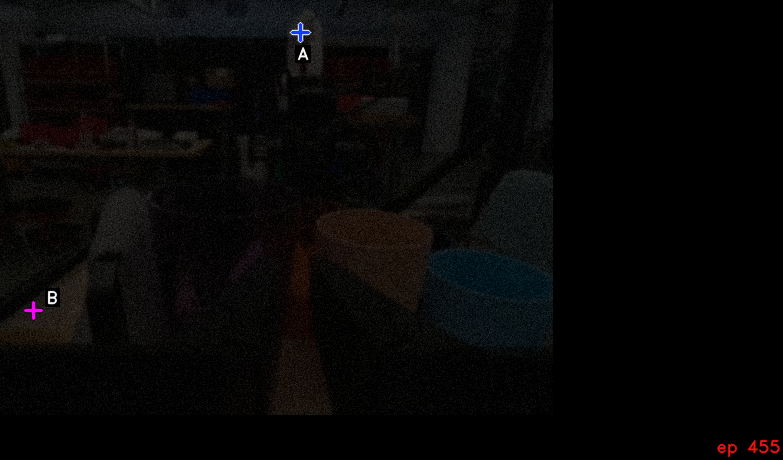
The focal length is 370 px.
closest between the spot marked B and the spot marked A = spot marked B
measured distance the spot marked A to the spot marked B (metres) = 2.409
